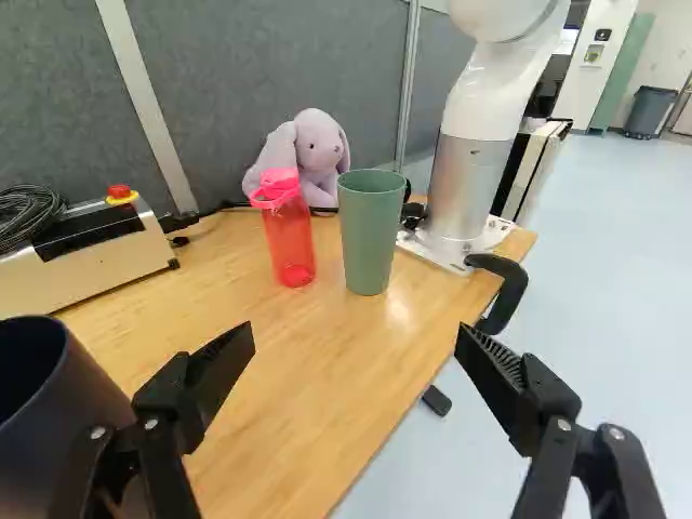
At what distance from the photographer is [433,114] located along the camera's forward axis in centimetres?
115.8

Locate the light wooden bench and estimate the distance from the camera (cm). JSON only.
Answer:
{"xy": [314, 369], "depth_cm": 29.7}

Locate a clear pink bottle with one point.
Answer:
[288,237]

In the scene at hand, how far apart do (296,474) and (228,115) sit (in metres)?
0.68

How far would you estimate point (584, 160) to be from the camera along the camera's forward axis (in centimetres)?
349.4

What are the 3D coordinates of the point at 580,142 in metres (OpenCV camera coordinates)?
(3.905, -2.230, 4.409)

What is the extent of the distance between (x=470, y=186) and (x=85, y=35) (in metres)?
0.66

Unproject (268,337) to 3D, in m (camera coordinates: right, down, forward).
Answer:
(-0.111, 0.086, 0.330)

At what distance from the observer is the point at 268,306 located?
1.225 ft

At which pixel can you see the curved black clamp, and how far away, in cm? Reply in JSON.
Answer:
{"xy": [502, 292], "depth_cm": 41.9}

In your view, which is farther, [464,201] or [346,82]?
[346,82]

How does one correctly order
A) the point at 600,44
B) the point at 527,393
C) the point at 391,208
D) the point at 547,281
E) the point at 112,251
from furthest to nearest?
1. the point at 600,44
2. the point at 547,281
3. the point at 112,251
4. the point at 391,208
5. the point at 527,393

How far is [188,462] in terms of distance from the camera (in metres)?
0.23

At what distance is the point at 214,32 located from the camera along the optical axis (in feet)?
1.63

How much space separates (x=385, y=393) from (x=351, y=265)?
167mm

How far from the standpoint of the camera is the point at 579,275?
4.986 ft

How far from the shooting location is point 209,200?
24.81 inches

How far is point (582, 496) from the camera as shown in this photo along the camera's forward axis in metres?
0.68

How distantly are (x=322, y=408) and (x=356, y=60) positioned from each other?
35.75 inches

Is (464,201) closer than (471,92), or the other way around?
(471,92)
